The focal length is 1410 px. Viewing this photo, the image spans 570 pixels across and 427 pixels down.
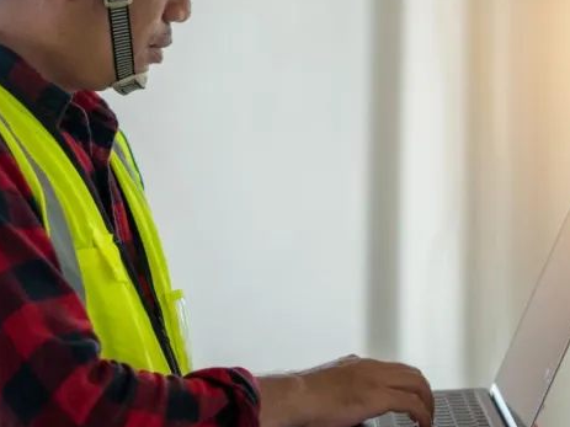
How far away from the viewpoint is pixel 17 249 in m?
1.10

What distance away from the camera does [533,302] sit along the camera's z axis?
6.26ft

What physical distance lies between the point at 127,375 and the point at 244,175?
6.88 ft

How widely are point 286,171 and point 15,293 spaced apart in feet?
7.45

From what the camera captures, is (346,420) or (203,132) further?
(203,132)

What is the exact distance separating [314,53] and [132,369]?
2.36m

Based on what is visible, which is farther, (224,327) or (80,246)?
(224,327)

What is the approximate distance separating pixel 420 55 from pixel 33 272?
2719 millimetres

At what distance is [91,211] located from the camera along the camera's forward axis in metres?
1.27

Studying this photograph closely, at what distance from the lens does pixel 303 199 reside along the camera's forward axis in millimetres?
3408

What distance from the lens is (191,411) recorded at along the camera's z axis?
45.0 inches

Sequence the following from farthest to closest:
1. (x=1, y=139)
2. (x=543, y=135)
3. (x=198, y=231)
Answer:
(x=543, y=135) → (x=198, y=231) → (x=1, y=139)

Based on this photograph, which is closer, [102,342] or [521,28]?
[102,342]

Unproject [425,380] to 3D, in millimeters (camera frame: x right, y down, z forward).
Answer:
(130, 154, 1319)

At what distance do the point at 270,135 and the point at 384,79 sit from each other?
1.65 feet

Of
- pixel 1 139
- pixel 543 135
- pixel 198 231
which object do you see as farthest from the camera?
pixel 543 135

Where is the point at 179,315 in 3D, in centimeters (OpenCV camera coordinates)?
(-11, 10, 146)

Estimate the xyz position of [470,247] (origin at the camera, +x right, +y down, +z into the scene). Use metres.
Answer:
(0.52, 0.10, 3.98)

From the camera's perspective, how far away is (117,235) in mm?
1371

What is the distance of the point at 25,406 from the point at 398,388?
36 cm

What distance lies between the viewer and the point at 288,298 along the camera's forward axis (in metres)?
3.36

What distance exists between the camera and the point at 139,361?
4.13 ft

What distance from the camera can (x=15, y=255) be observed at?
1097mm
